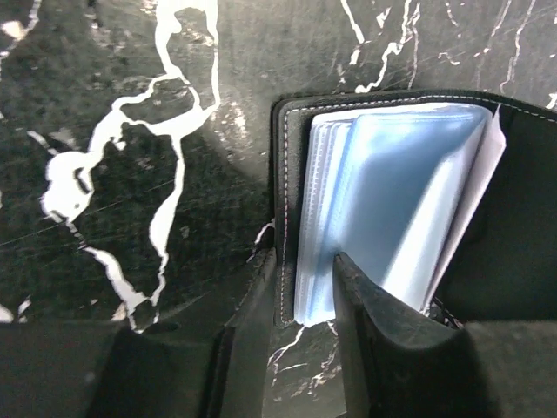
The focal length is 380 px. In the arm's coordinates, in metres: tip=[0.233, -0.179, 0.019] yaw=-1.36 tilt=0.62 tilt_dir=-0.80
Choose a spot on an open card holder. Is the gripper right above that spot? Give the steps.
Open card holder: at (555, 226)
Where the gripper would land: (302, 257)
Offset right in the picture ≈ 0.070 m
Offset up in the picture ≈ 0.023 m
Picture right, in the arm's axes = (cos(yaw), sin(yaw)) = (cos(-1.36), sin(-1.36)) = (0.209, -0.978)
Picture up, in the arm's axes = (-sin(yaw), cos(yaw)) = (0.978, 0.209)
Move = offset right · picture right + offset up · picture up = 0.070 · (0.209, -0.978) + 0.023 · (0.978, 0.209) = (0.037, -0.064) m
New position = tip + move = (0.233, -0.179) + (0.037, -0.064) = (0.270, -0.243) m
Length of the move = √(0.037² + (-0.064)²) = 0.074 m
Lined up (within 0.02 m)? 0.074 ≥ 0.02, so no
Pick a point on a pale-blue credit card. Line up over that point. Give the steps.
Pale-blue credit card: at (394, 187)
Where the gripper would land: (302, 257)
Offset right in the picture ≈ 0.035 m
Offset up in the picture ≈ 0.026 m
Picture right, in the arm's axes = (cos(yaw), sin(yaw)) = (cos(-1.36), sin(-1.36)) = (0.209, -0.978)
Picture up, in the arm's axes = (-sin(yaw), cos(yaw)) = (0.978, 0.209)
Move = offset right · picture right + offset up · picture up = 0.035 · (0.209, -0.978) + 0.026 · (0.978, 0.209) = (0.033, -0.029) m
New position = tip + move = (0.233, -0.179) + (0.033, -0.029) = (0.266, -0.208) m
Length of the move = √(0.033² + (-0.029)²) = 0.044 m
Lined up before the move (within 0.02 m)? 0.044 ≥ 0.02, so no
